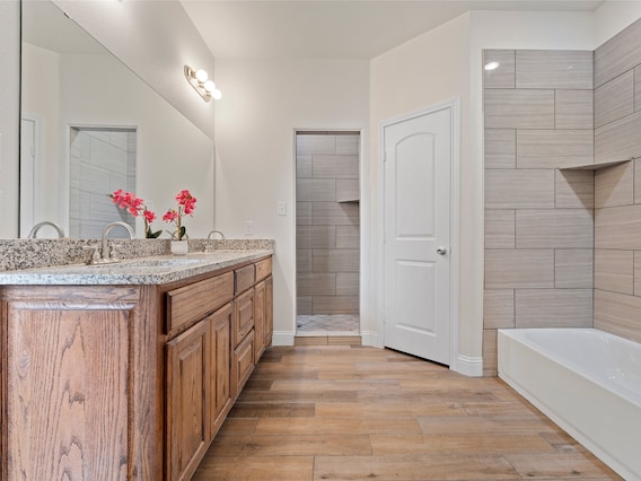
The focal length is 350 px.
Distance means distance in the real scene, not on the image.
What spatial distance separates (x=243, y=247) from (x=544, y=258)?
2.31m

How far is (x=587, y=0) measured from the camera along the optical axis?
222 cm

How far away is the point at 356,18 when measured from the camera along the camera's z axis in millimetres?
2475

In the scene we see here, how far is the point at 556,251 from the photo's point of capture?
2346 millimetres

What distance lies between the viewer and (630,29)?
6.69 ft

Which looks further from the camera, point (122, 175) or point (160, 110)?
point (160, 110)

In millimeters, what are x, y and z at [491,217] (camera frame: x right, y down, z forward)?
(1172, -158, 2345)

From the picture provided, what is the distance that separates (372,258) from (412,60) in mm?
1605

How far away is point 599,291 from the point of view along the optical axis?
2.30 m

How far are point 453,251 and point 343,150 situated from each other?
2073mm

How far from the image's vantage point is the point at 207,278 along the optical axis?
1.39 m

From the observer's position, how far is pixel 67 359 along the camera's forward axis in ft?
3.27

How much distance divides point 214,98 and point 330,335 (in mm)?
2239

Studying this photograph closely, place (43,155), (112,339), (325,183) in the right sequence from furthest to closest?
(325,183)
(43,155)
(112,339)

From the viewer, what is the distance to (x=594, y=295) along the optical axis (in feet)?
7.70

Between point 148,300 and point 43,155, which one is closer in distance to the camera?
point 148,300

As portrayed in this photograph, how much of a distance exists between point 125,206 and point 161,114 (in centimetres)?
69

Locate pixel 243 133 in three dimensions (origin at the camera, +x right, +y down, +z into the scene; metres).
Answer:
(-0.67, -0.93, 3.07)

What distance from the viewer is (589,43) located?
7.67 ft

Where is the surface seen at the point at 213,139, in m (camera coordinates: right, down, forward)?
(-0.91, -0.87, 3.04)

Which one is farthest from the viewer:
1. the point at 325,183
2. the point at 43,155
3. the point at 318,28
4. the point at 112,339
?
the point at 325,183

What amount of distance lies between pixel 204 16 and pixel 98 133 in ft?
4.69

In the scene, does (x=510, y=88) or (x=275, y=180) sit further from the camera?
(x=275, y=180)
